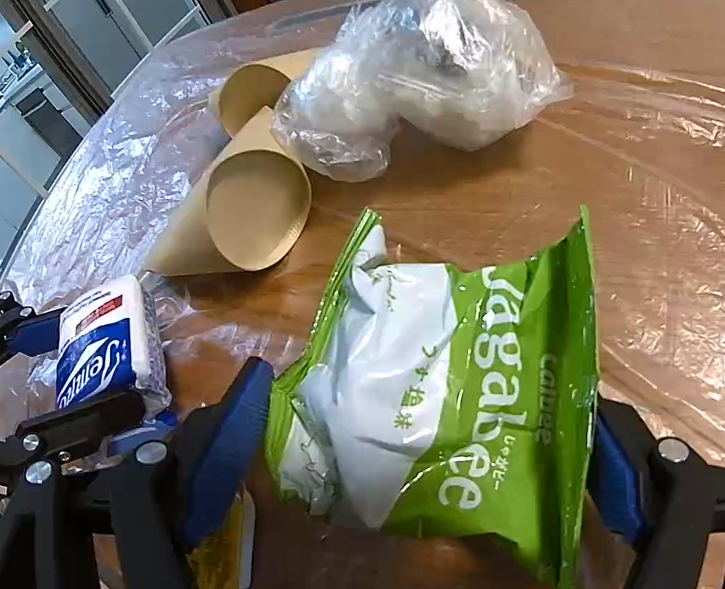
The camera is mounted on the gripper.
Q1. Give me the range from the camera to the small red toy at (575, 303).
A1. No small red toy in view, so I can't say.

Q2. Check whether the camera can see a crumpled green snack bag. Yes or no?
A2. Yes

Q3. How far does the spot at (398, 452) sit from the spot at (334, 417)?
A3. Around 0.017 m

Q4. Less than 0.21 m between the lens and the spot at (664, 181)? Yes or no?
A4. Yes

